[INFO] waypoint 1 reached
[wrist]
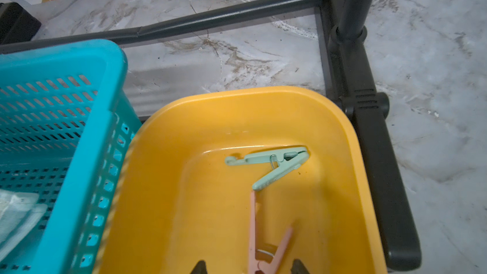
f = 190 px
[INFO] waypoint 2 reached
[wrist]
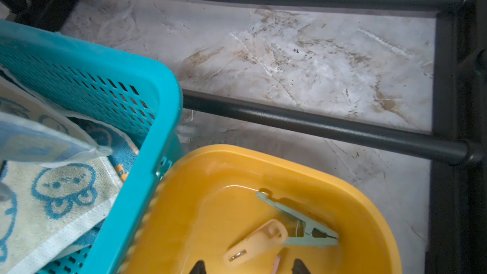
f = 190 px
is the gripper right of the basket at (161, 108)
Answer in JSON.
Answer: {"value": true}
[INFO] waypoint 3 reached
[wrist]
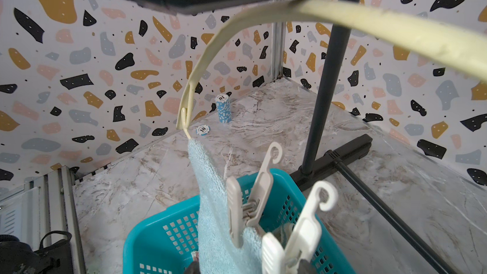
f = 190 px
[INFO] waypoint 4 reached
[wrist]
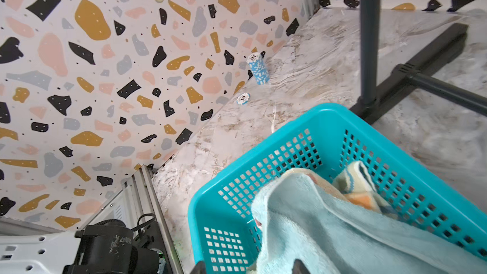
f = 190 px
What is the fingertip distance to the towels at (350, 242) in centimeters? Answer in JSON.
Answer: {"value_cm": 13.3}
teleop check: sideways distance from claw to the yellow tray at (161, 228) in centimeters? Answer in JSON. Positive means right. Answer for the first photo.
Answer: {"right_cm": -7.6}
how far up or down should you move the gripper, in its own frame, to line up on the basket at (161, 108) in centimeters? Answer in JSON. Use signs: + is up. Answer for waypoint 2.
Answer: {"up_cm": 6.2}
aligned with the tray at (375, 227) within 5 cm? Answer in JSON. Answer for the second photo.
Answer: {"value": false}
